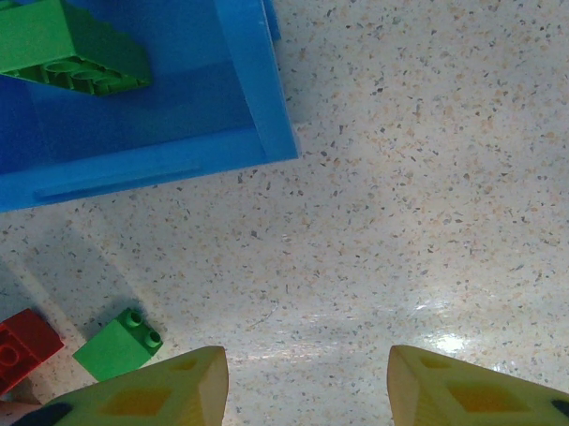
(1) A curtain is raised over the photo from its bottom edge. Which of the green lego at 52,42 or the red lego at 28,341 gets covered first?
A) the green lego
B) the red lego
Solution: B
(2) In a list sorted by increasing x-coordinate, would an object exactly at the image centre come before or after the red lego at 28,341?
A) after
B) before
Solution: A
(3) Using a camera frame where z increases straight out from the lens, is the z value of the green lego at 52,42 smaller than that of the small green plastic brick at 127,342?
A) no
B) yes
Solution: B
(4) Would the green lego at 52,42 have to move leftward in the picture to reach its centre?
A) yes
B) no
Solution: B
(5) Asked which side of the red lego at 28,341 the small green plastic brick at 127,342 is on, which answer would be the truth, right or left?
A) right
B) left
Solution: A
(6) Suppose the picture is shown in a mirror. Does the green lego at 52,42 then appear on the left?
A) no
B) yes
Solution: A
